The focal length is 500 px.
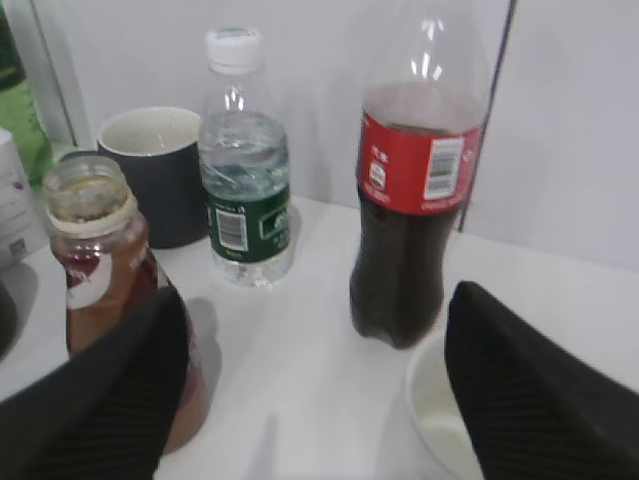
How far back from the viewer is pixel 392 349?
319 mm

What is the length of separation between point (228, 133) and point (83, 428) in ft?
0.80

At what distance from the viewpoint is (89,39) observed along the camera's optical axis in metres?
0.44

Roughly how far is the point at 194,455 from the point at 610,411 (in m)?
0.24

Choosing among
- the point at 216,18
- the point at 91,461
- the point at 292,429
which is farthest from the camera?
the point at 216,18

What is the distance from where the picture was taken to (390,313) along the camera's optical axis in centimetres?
30.6

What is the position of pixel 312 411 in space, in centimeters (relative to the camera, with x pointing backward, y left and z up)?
(-28.6, 0.4, -9.5)

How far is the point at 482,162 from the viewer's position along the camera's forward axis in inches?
14.64

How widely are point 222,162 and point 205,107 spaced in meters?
0.04

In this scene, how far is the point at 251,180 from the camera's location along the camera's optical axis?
312 millimetres

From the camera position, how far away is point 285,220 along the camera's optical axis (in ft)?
1.14

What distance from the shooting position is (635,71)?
0.30 meters

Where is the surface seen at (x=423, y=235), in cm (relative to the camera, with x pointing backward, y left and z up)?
(-26.5, -5.5, 0.2)

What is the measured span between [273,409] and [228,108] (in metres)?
0.17

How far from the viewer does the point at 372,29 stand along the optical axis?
34.0 cm

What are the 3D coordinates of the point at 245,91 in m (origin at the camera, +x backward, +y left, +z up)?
(-0.291, 0.043, 0.086)

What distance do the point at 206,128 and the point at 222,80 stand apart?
0.03m

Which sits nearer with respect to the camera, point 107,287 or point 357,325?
point 107,287

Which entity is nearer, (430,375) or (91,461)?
(91,461)

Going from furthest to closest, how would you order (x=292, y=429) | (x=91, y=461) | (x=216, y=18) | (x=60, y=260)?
(x=216, y=18) > (x=292, y=429) > (x=60, y=260) > (x=91, y=461)

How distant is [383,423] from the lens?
282mm

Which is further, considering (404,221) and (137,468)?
(404,221)

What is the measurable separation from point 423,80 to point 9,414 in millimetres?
208
